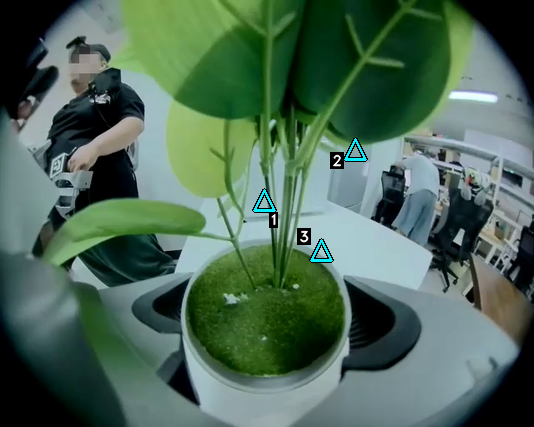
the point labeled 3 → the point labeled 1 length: 200 millimeters
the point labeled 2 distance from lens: 618 millimeters
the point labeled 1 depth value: 357 millimeters
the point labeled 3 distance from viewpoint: 252 millimeters
